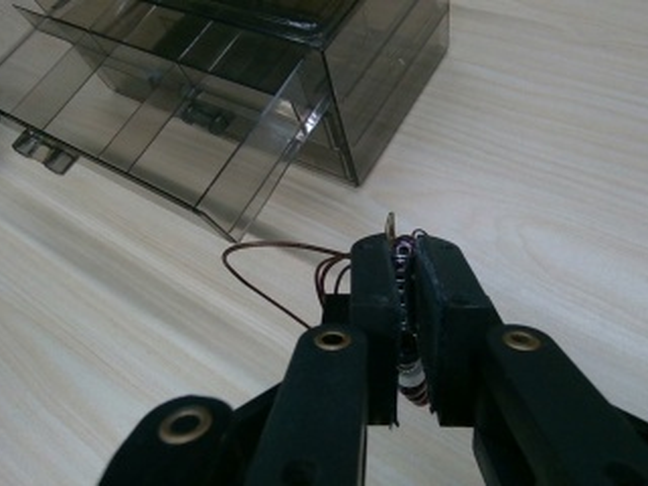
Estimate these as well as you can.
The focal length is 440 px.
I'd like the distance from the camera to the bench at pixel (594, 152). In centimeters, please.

Roughly 25.0 centimeters

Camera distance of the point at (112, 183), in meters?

Roughly 0.326 meters

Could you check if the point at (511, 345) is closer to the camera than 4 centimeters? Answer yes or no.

No

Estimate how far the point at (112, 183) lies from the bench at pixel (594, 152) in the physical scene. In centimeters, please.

Roughly 32.1 centimeters

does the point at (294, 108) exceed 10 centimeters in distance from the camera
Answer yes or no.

Yes

